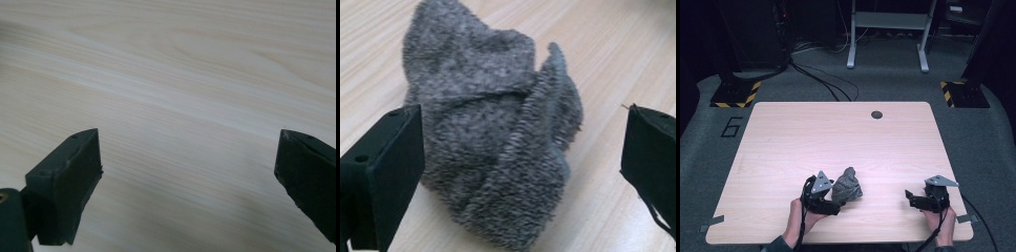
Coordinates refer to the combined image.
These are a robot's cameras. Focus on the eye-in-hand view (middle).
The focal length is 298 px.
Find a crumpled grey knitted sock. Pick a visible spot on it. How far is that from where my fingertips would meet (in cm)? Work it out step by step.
Where the fingertips would meet: at (524, 126), depth ≈ 11.2 cm
Crumpled grey knitted sock: at (495, 125), depth ≈ 12.6 cm
Ahead = object depth - fingertip depth = 12.6 - 11.2 = 1.4 cm
Right of the fingertips ≈ -1.1 cm
Down from the fingertips ≈ 0.0 cm
Distance = sqrt(ahead^2 + right^2 + down^2) = sqrt(1.4^2 + (-1.1)^2 + 0.0^2) = 1.8 cm
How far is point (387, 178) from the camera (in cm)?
7.2
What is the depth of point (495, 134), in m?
0.125
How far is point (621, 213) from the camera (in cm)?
16.2
